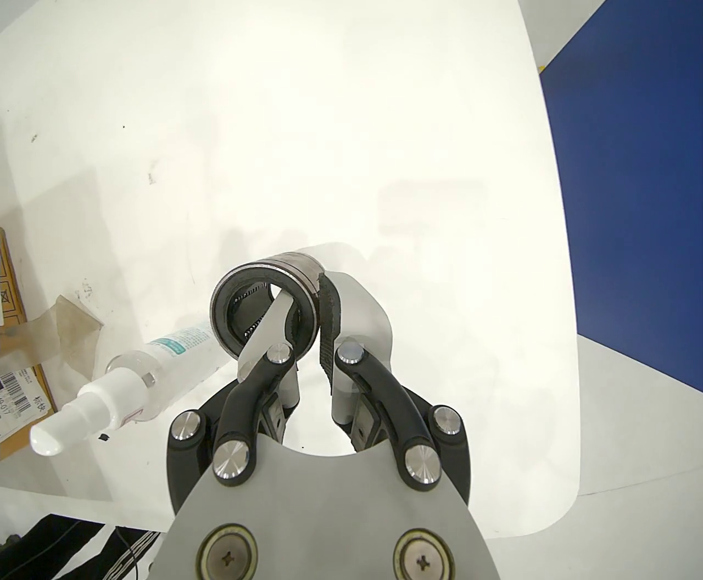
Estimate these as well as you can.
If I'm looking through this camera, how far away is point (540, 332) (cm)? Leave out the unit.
18.3
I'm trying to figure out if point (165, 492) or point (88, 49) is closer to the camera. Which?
point (88, 49)
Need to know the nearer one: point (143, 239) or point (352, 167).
point (352, 167)
